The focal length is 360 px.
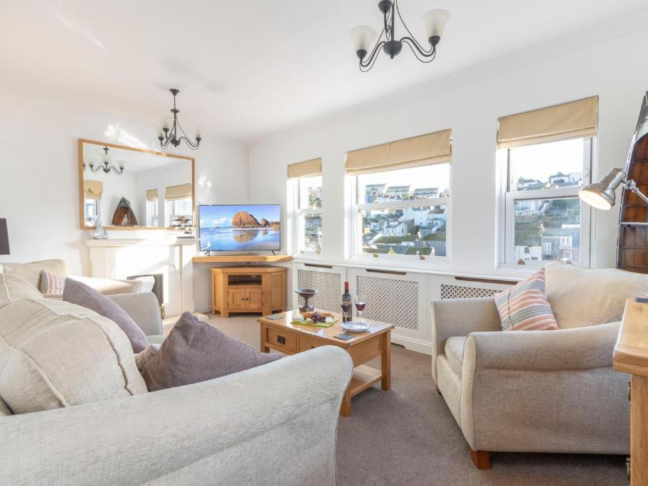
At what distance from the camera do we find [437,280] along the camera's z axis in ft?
10.4

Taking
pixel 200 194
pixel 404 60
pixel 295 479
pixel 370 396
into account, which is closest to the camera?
pixel 295 479

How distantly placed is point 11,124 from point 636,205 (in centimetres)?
505

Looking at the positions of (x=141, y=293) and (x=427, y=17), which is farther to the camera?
(x=141, y=293)

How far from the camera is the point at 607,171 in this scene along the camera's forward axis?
2.41 metres

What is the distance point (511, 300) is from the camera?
6.76 ft

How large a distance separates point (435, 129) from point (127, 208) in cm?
346

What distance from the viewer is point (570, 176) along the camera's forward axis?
8.76 feet

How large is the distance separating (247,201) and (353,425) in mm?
3995

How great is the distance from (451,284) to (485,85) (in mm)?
1704

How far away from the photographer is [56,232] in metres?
3.66

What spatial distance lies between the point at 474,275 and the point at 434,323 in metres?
0.94

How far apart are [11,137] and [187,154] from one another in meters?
1.73

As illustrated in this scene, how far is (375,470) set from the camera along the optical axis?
5.35 feet

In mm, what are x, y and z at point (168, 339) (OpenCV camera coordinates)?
(-401, 249, 932)

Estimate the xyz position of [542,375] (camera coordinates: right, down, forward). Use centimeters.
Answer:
(94, 57, 152)

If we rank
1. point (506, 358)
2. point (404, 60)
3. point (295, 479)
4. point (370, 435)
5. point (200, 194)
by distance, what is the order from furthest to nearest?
point (200, 194) > point (404, 60) > point (370, 435) > point (506, 358) > point (295, 479)

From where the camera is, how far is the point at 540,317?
6.02ft

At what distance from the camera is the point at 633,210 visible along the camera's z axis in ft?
6.98

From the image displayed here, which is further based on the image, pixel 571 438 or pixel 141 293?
pixel 141 293

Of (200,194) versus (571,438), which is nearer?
(571,438)

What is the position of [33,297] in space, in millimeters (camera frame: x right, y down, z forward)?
(-1062, 201, 1335)

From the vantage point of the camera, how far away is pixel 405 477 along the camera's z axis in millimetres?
1584
